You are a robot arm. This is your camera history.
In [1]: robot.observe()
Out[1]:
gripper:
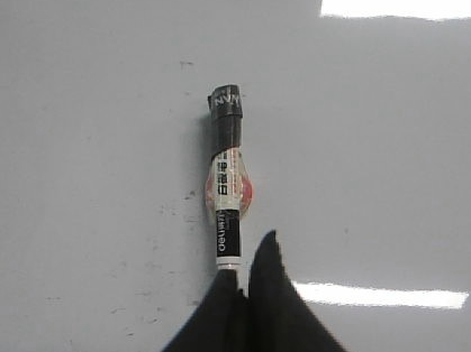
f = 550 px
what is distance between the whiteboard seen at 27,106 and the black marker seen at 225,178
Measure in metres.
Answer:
0.150 metres.
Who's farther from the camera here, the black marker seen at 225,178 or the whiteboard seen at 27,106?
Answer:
The whiteboard.
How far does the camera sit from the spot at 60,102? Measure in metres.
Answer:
0.371 metres.
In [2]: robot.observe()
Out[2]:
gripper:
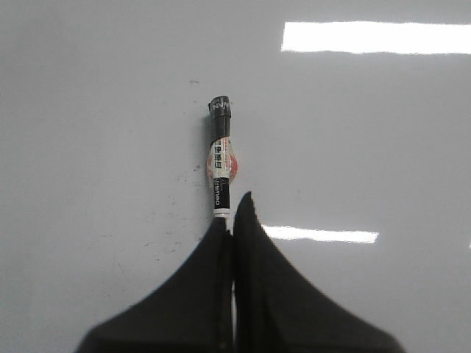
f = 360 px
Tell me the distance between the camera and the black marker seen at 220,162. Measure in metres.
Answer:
0.304 metres.
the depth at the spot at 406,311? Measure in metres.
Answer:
0.323 metres.
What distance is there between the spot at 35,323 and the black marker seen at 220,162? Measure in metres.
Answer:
0.216 metres.
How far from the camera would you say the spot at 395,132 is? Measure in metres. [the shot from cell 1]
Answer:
0.362 metres.
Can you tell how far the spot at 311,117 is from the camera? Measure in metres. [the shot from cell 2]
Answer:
0.367 metres.
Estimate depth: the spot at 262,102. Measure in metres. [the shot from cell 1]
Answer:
0.369 metres.
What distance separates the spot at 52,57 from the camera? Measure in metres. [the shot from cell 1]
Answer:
0.378 metres.
